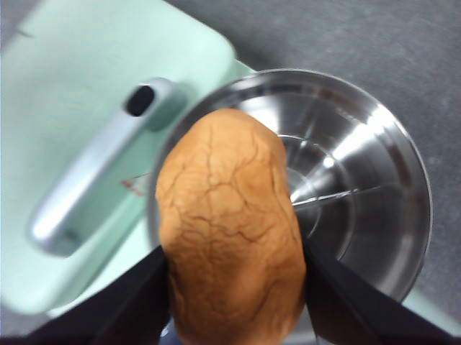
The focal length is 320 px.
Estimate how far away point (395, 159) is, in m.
0.179
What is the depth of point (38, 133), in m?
0.252
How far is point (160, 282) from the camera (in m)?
0.100
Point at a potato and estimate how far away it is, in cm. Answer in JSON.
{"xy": [231, 237], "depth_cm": 9.7}
